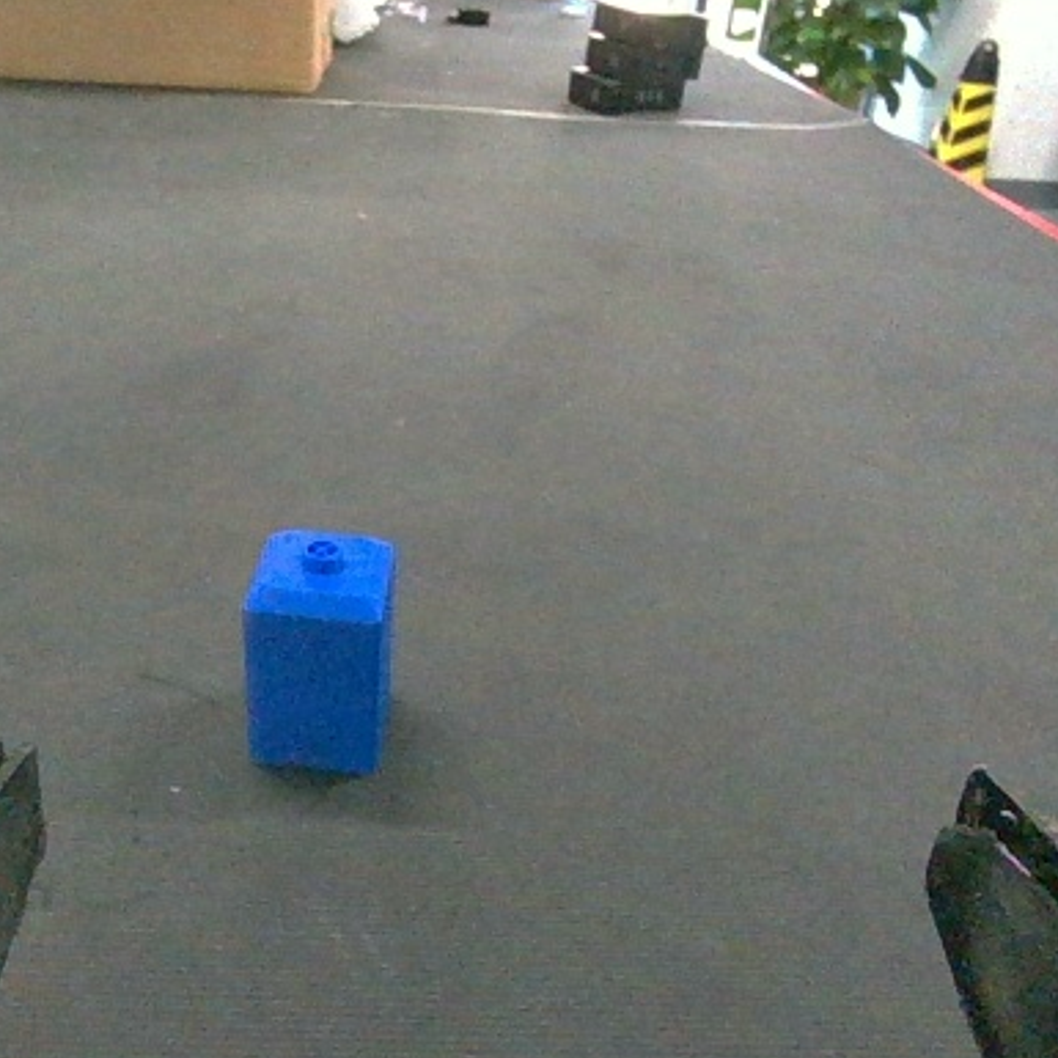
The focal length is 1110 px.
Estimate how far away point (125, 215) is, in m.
0.956
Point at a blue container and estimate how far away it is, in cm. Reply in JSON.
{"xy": [317, 616], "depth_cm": 35.0}
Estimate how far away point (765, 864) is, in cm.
35.8
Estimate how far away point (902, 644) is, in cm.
46.6
